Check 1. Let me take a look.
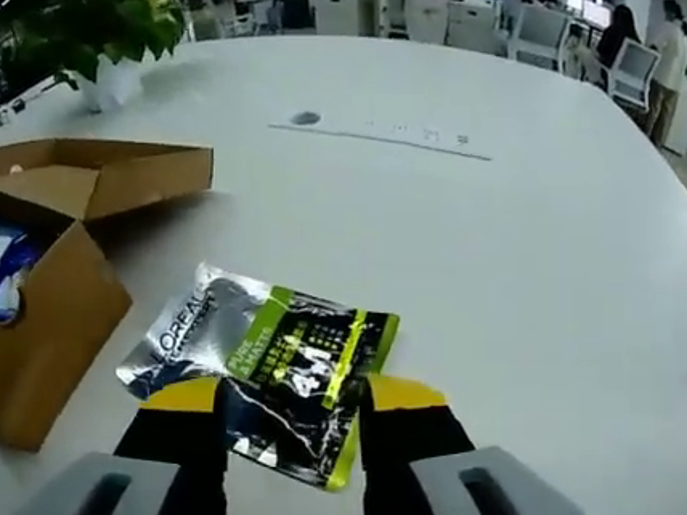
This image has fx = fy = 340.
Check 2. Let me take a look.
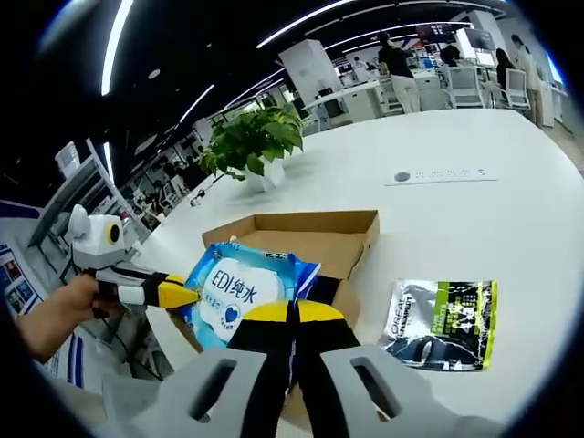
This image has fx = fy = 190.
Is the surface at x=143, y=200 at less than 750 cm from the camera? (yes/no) yes
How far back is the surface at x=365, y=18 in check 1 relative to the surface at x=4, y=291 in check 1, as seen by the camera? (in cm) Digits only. 234.5
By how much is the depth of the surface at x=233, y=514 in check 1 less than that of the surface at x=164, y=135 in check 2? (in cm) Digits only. 471.6
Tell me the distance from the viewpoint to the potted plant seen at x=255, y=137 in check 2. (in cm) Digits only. 56.0
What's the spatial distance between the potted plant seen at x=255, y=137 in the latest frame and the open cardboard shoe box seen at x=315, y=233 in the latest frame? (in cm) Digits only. 37.4
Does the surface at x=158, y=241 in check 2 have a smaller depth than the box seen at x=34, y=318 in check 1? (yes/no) no
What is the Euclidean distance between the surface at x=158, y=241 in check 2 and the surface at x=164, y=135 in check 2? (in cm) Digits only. 582.1
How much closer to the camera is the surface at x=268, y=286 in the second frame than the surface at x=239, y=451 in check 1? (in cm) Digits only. 2.7
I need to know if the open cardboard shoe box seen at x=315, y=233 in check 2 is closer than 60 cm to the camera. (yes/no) yes
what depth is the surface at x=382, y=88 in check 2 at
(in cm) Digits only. 211.1
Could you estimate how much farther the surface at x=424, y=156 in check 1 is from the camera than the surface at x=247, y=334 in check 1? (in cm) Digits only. 15.0
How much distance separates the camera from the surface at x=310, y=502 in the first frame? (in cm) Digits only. 15.0
